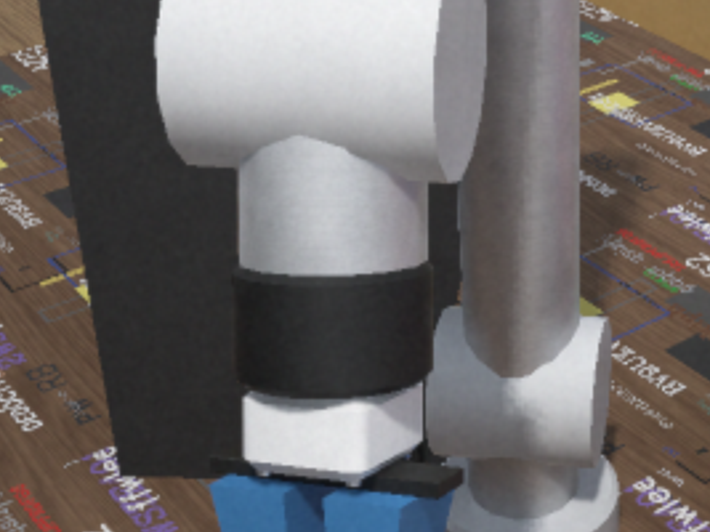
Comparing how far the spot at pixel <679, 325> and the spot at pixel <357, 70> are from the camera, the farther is the spot at pixel <679, 325>.
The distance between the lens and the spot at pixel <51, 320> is 120.1 centimeters.
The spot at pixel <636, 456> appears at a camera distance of 101.5 centimeters.
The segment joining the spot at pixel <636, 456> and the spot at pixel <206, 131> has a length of 54.5 centimeters.
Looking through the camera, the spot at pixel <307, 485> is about 58.2 centimeters away.
